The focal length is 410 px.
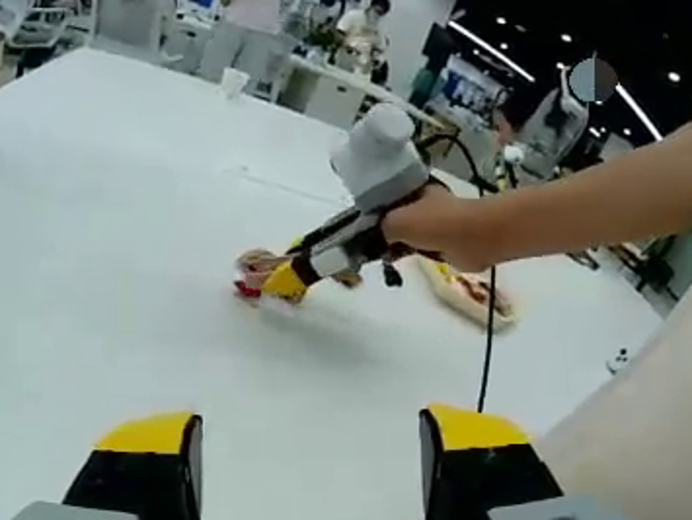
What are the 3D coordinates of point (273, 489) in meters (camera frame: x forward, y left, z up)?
(0.266, 0.048, -0.168)

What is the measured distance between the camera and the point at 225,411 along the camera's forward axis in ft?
0.991

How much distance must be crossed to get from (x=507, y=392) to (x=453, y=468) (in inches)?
17.84

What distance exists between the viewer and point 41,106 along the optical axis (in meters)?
0.556

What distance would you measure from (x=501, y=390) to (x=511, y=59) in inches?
238.84

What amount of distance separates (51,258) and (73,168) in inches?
7.73

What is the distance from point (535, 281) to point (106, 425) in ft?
2.791

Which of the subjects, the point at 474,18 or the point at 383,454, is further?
the point at 474,18

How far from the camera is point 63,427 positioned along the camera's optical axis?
8.67 inches

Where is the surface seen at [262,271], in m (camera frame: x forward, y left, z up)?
(0.412, 0.084, -0.012)

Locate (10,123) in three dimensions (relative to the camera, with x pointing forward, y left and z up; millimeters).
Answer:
(470, 526, 206)

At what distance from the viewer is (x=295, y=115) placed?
1.148 meters

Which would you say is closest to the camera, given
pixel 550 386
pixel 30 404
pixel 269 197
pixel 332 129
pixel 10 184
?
pixel 30 404

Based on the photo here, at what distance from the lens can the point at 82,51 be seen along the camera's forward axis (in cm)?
90.9

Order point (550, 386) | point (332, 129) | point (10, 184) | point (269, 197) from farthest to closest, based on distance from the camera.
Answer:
point (332, 129) > point (269, 197) > point (550, 386) > point (10, 184)

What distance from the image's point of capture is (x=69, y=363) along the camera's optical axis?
0.262 metres

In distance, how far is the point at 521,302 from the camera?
0.723 meters

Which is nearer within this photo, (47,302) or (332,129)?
(47,302)

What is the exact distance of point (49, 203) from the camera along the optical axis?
15.23 inches

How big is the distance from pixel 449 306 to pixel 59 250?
512 millimetres

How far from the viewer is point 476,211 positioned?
0.314m

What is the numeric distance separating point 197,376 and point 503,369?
39.5 cm
